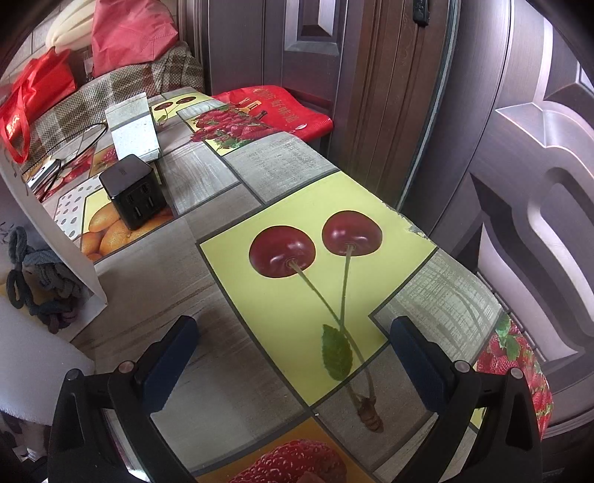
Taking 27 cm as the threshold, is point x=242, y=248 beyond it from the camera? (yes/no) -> No
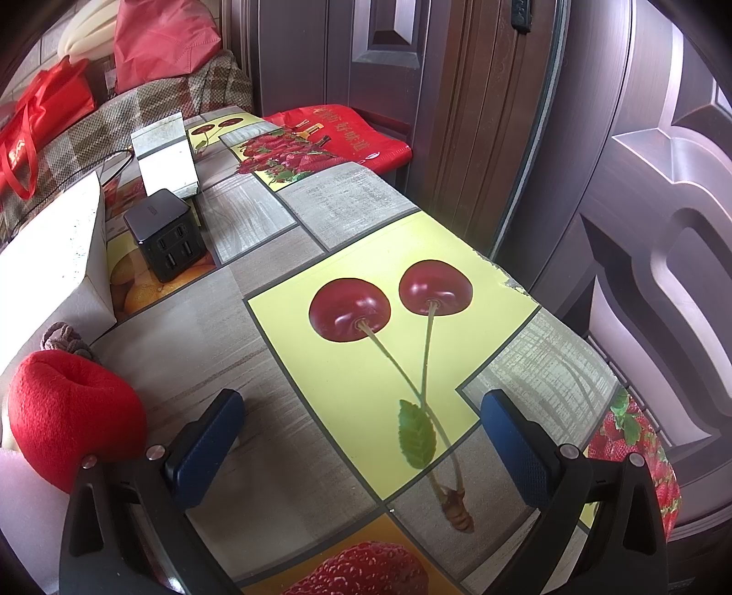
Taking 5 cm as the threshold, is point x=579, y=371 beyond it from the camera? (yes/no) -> Yes
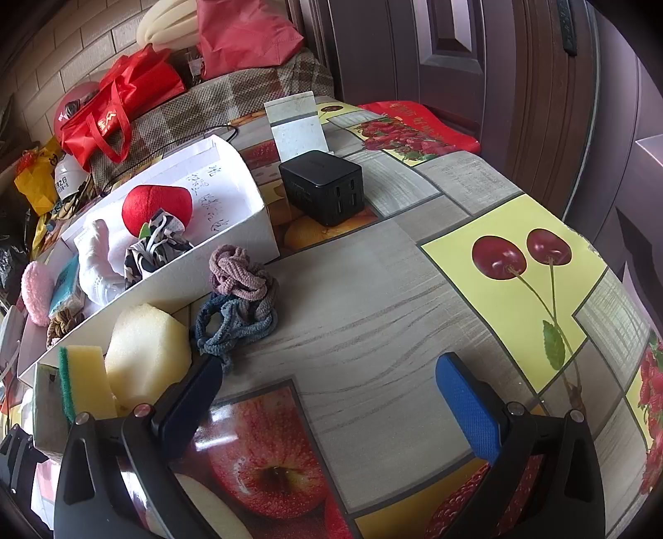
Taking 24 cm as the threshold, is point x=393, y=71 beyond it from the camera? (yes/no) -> Yes
